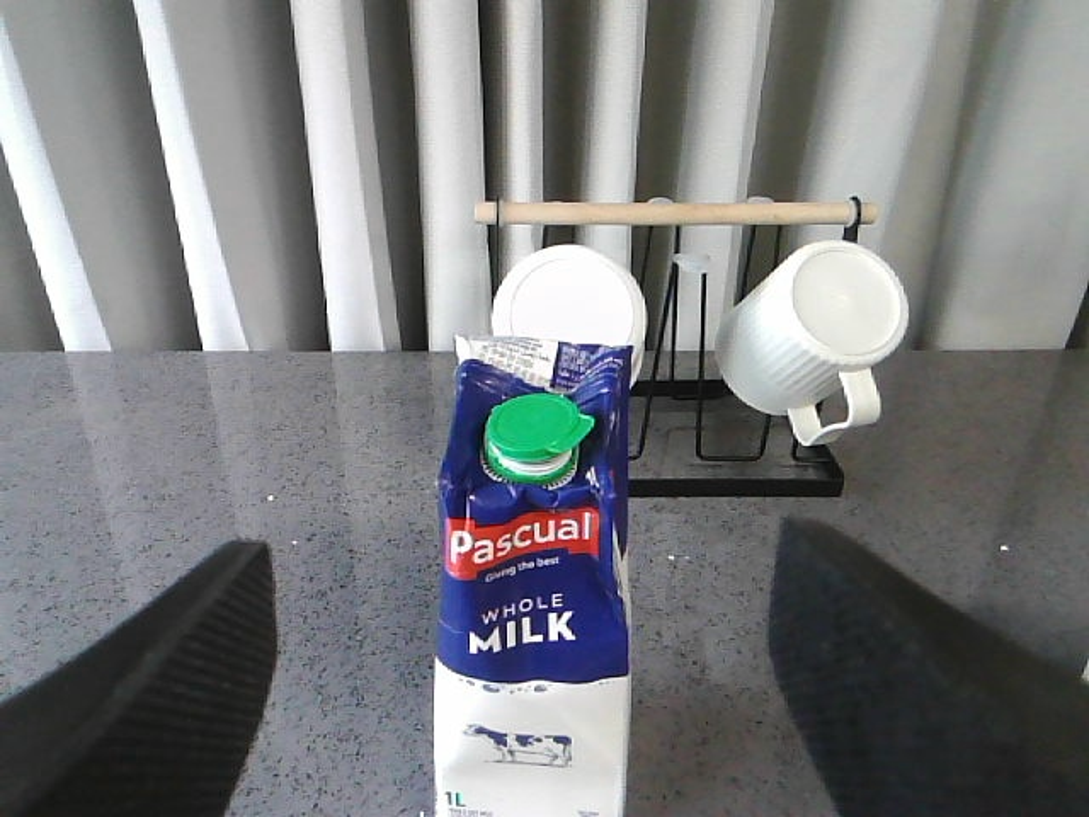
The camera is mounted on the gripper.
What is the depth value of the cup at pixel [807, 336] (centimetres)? Roughly 44.7 centimetres from the viewpoint.
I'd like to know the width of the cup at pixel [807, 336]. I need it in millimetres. The cup at pixel [807, 336]: about 111 millimetres.
